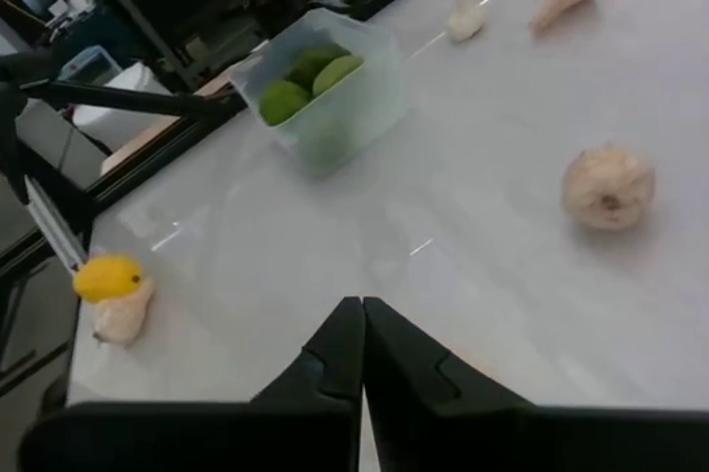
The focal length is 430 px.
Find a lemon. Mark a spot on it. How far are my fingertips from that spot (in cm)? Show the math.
Where the fingertips would meet: at (367, 311), depth: about 10.9 cm
Lemon: at (108, 277), depth: about 36.5 cm
Forward = object depth - fingertip depth = 36.5 - 10.9 = 25.6 cm
Right of the fingertips: about -19.7 cm
Down from the fingertips: about 1.5 cm
Distance = sqrt(forward^2 + right^2 + down^2) = sqrt(25.6^2 + (-19.7)^2 + 1.5^2) = 32.3 cm
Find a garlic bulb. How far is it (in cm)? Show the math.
Location: (609, 181)
Edges: (592, 225), (624, 149)
Size in pixels = sqrt((624 - 592)^2 + (225 - 149)^2) = 82 px
True size: about 3.9 cm
Distance = focal length * true size / size in pixels = 430 * 3.9 / 82 = 20.5 cm
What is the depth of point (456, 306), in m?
0.239
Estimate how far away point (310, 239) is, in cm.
33.3
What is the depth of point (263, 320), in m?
0.303
